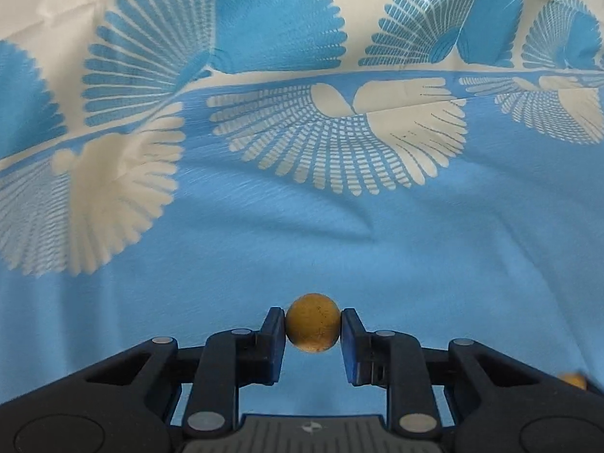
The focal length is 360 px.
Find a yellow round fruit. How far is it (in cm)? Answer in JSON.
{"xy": [312, 324], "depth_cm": 13.9}
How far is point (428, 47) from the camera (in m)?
0.348
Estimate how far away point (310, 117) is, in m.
0.330
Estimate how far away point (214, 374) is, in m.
0.081
